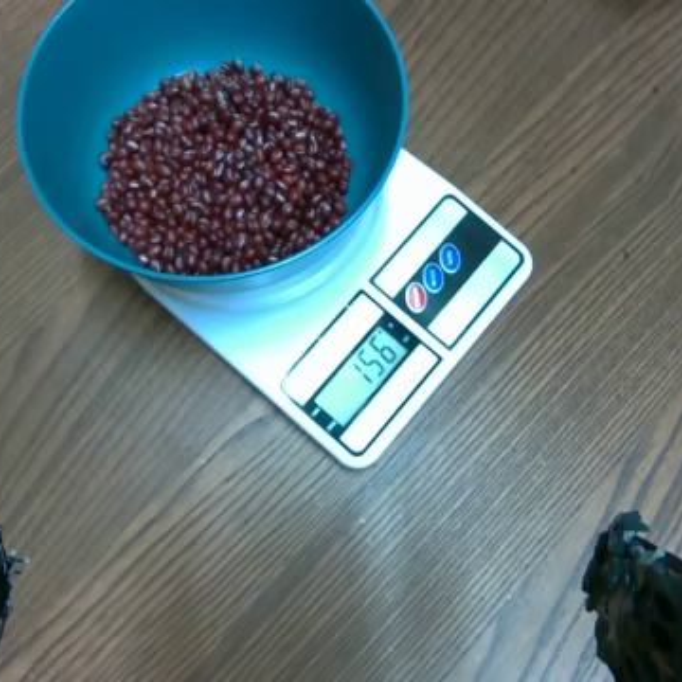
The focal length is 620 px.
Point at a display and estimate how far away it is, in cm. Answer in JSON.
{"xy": [366, 370], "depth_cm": 31.4}
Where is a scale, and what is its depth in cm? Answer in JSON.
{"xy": [349, 338], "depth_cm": 31.6}
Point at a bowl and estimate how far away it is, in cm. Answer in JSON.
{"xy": [112, 46], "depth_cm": 29.9}
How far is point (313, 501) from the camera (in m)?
0.316
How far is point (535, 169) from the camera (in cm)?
35.9
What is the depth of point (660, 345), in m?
0.330
